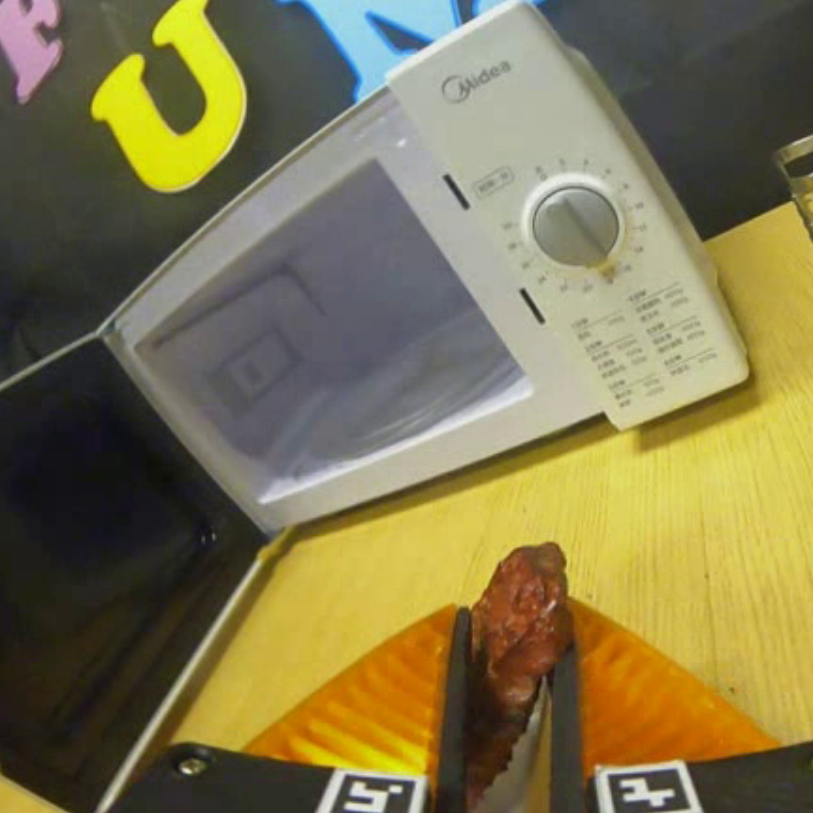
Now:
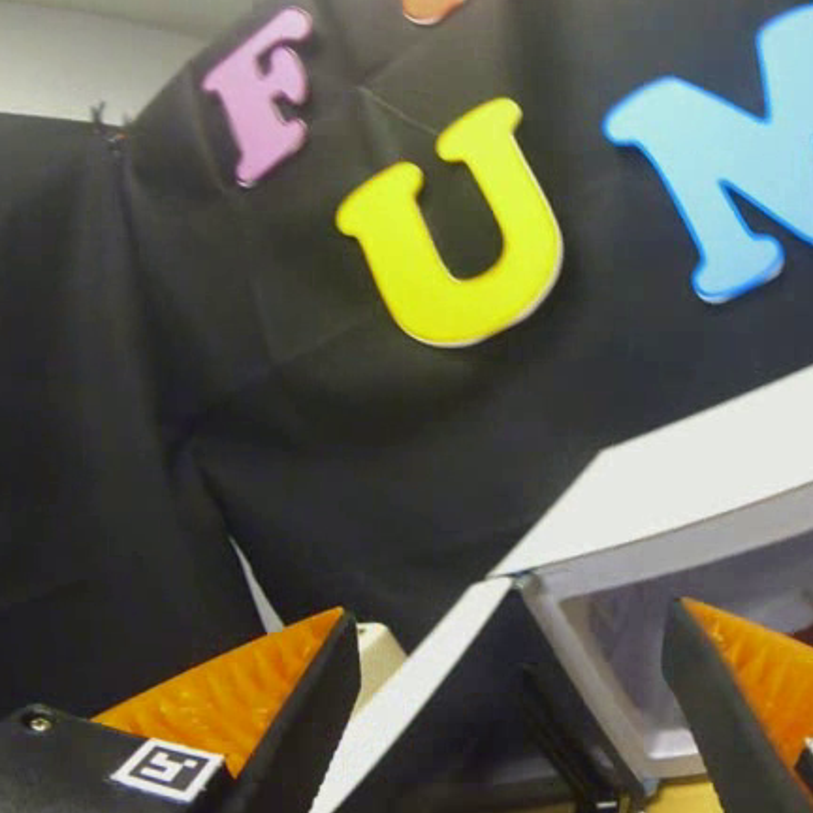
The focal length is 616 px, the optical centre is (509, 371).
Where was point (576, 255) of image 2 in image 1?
[263, 95]
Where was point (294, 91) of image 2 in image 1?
[50, 18]
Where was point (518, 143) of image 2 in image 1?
[208, 19]
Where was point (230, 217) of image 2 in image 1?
[15, 130]
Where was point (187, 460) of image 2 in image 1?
[18, 340]
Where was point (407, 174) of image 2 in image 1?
[134, 62]
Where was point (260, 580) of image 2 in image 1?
hidden
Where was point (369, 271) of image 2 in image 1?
[118, 145]
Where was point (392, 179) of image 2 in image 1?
[124, 69]
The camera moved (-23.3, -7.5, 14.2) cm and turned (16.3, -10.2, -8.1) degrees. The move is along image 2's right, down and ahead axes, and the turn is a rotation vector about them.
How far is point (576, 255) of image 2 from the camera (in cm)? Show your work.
Same point in image 1: (263, 95)
Lens distortion: too large to triangulate
Depth ~ 71.3 cm
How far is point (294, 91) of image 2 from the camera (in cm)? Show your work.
Same point in image 1: (50, 18)
Lens distortion: too large to triangulate
Depth ~ 90.1 cm
